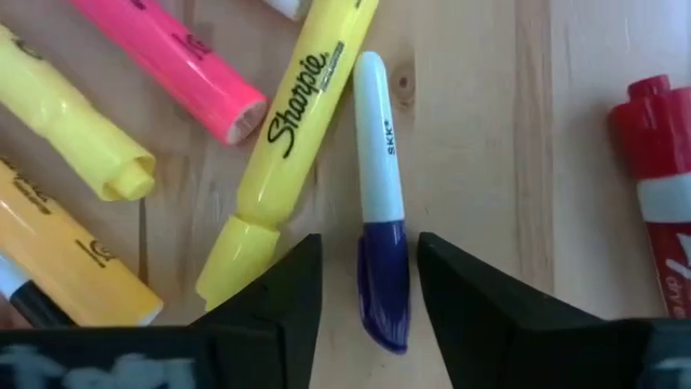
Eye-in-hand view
**how about the purple-capped white marker located at (380, 259), is it farther than 7 inches from the camera
Reply YES or NO.**
NO

**camera to the yellow highlighter located at (286, 134) distance pls
[inches]**
3.6

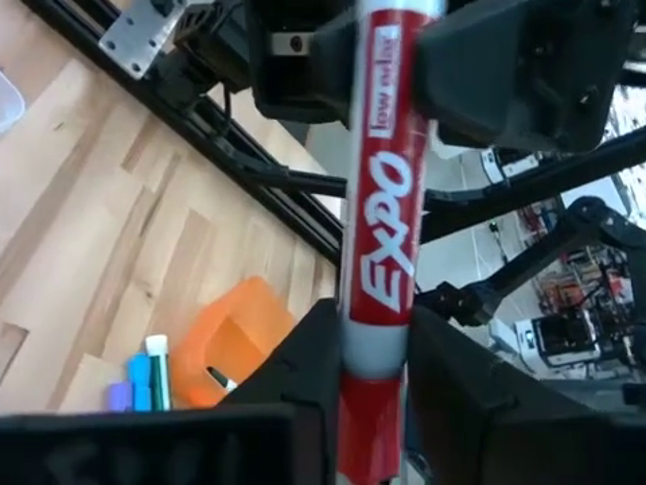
**how about the spot at (361, 317), is it farther than 8 inches from the camera
Reply YES or NO.**
NO

**camera to the spot at (346, 295) distance pls
[inches]**
3.7

